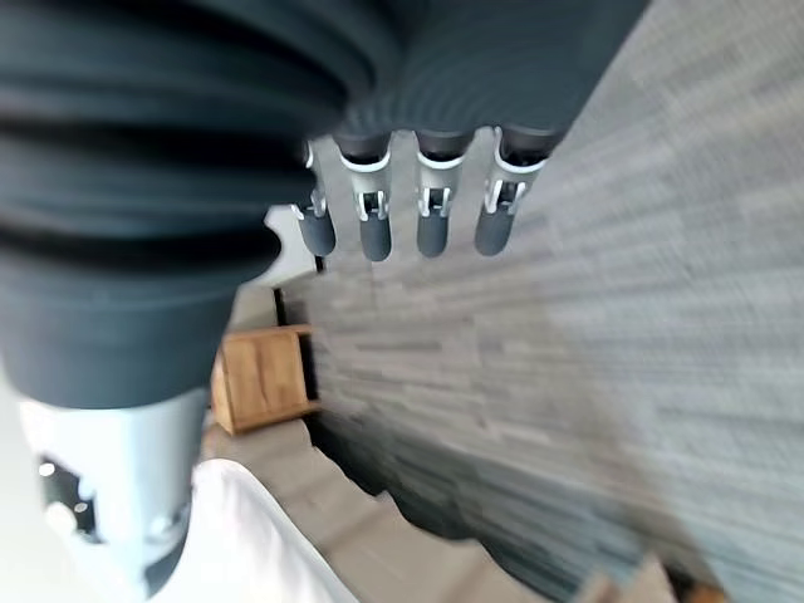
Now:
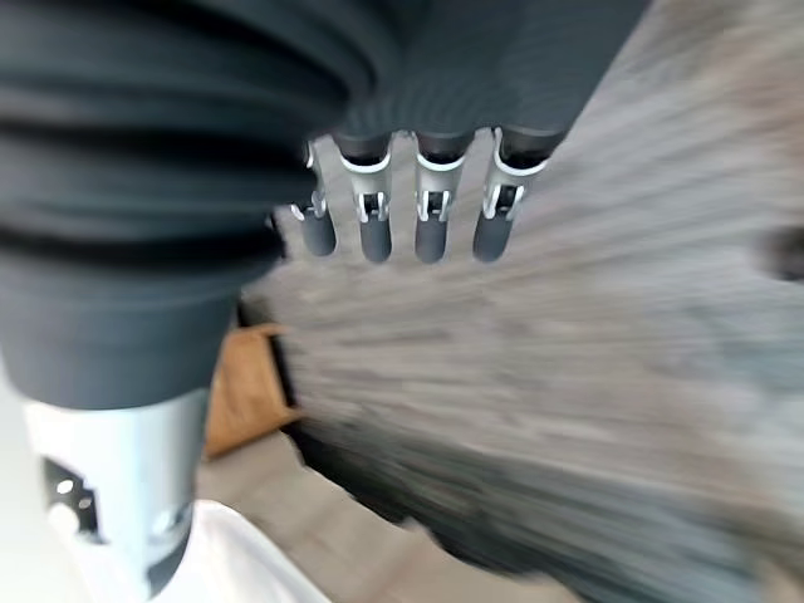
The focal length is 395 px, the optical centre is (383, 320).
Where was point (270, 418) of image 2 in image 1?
[294, 407]
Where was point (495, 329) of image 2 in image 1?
[474, 345]
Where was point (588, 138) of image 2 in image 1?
[545, 205]
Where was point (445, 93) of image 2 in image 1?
on the gripper
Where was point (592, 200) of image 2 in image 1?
[546, 251]
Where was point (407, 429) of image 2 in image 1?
[402, 425]
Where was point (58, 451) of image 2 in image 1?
on the gripper
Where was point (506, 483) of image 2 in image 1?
[474, 478]
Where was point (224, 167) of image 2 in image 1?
on the gripper
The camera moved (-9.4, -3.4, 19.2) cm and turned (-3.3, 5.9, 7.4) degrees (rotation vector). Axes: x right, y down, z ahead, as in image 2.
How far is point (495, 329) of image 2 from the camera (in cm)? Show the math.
Same point in image 1: (474, 345)
Lens distortion: small
Without the rotation = (474, 345) rotated by (3.3, -5.9, -7.4) degrees = (433, 313)
Parallax in x = 433 − 495 = -62 px
Pixels from centre = 433 − 383 = 50 px
Depth = (focal length × move right − pixels from centre × move ahead) ÷ parallax = (395 × (-9.4) − 50 × 19.2) ÷ (-62) = (-3713 − 960) ÷ (-62) = -4673 ÷ (-62) = 75.4 cm
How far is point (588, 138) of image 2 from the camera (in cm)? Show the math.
Same point in image 1: (545, 205)
Lens distortion: small
Without the rotation = (545, 205) rotated by (3.3, -5.9, -7.4) degrees = (485, 167)
Parallax in x = 485 − 588 = -103 px
Pixels from centre = 485 − 383 = 102 px
Depth = (focal length × move right − pixels from centre × move ahead) ÷ parallax = (395 × (-9.4) − 102 × 19.2) ÷ (-103) = (-3713 − 1958.4) ÷ (-103) = -5671.4 ÷ (-103) = 55.1 cm
